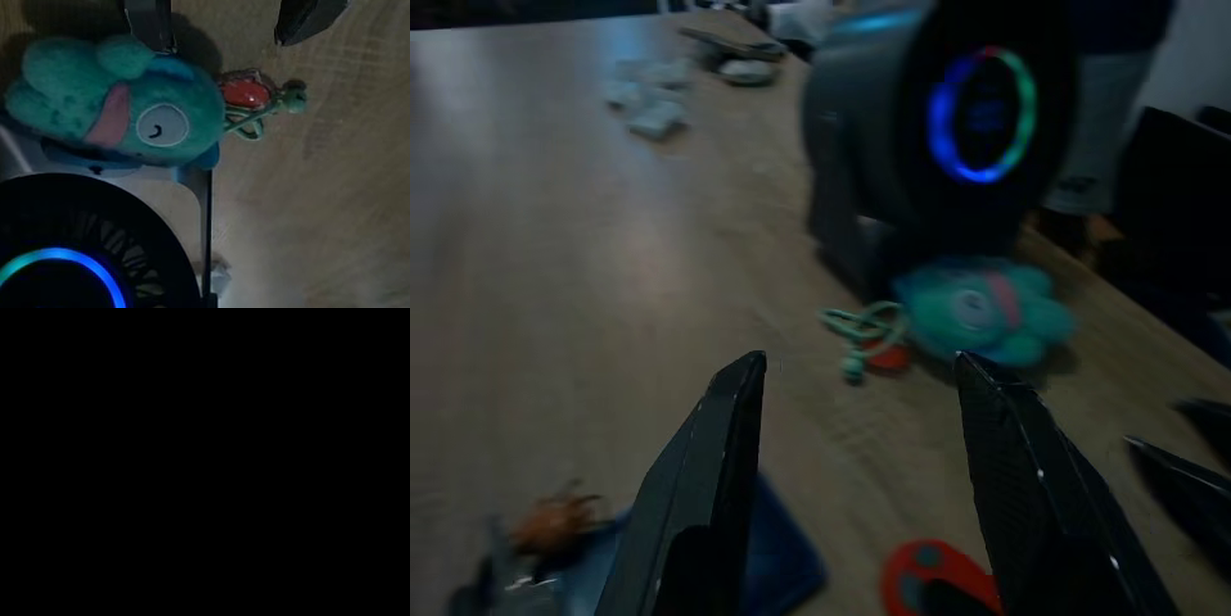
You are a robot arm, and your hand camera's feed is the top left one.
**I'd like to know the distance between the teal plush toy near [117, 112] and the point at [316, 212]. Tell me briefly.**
Close to 10.5 inches.

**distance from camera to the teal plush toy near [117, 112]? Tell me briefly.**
About 8.6 inches.

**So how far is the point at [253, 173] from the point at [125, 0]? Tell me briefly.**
Best guess: 11.7 inches.

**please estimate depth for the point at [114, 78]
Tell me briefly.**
That's 8.4 inches.

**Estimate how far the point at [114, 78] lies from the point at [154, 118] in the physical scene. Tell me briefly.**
The distance is about 1.0 inches.

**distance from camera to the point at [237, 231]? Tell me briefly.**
Maybe 19.4 inches.

